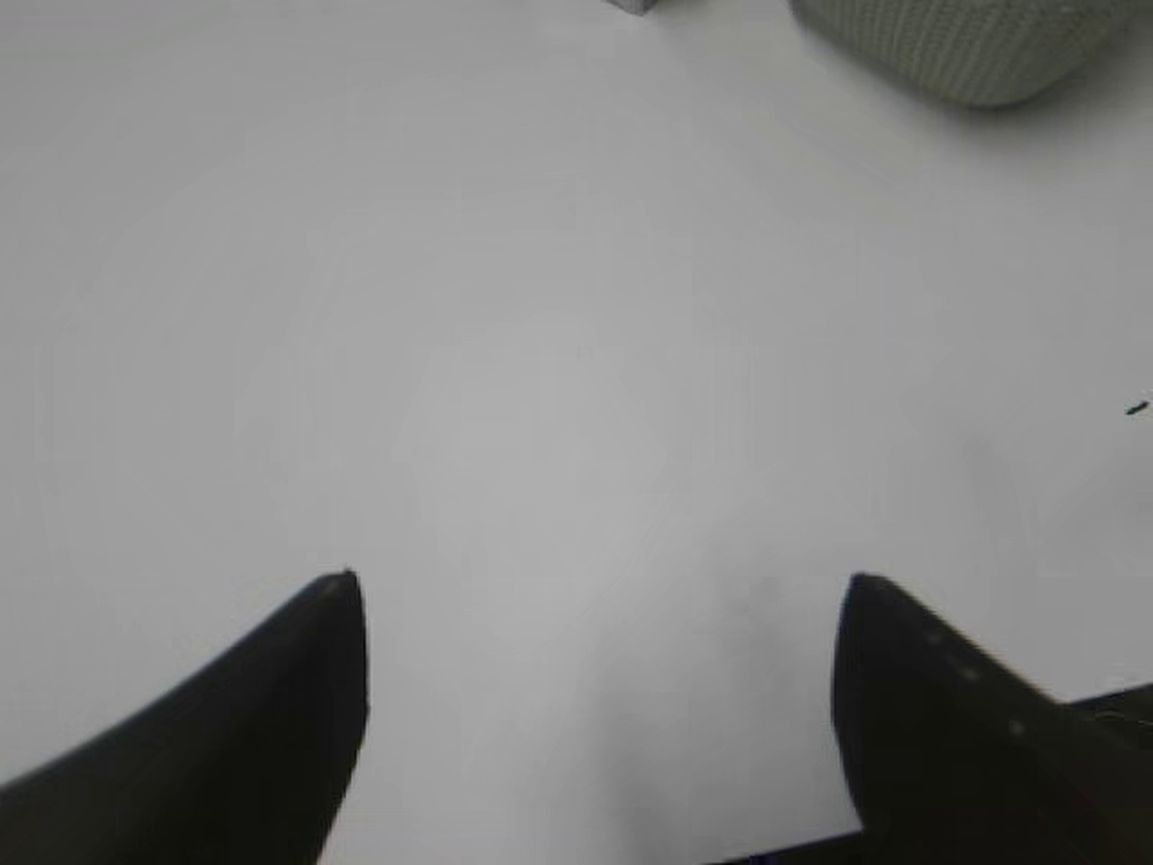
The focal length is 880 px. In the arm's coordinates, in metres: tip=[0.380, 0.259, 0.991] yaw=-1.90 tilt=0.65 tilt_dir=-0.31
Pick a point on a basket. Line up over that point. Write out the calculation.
Basket: pixel (955, 44)
Spot straight below the gripper: (591, 652)
Offset right in the picture ≈ 0.141 m
Offset up in the picture ≈ 0.229 m
Picture right, in the arm's axes = (cos(yaw), sin(yaw)) = (cos(-1.90), sin(-1.90)) = (-0.323, -0.946)
Picture up, in the arm's axes = (-sin(yaw), cos(yaw)) = (0.946, -0.323)
Move = offset right × picture right + offset up × picture up = 0.141 × (-0.323, -0.946) + 0.229 × (0.946, -0.323) = (0.171, -0.207) m
New position = tip + move = (0.380, 0.259) + (0.171, -0.207) = (0.551, 0.052) m
Length of the move = √(0.171² + (-0.207)²) = 0.268 m
Lined up to begin with (within 0.02 m)? 0.268 ≥ 0.02, so no
